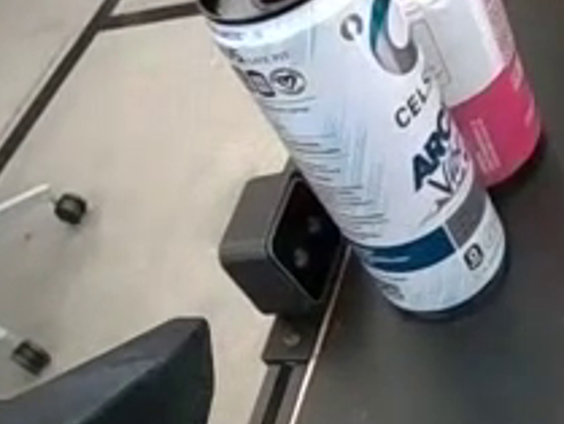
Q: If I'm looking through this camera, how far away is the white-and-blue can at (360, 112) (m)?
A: 0.275 m.
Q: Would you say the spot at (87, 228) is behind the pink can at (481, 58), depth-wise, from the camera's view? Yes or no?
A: Yes.
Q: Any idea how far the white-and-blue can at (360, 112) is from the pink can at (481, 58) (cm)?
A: 8.0 cm.
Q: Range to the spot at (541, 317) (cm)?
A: 32.7 cm.
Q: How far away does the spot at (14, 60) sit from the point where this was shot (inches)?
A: 106.6 in.
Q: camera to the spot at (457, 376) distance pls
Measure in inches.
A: 12.9 in.
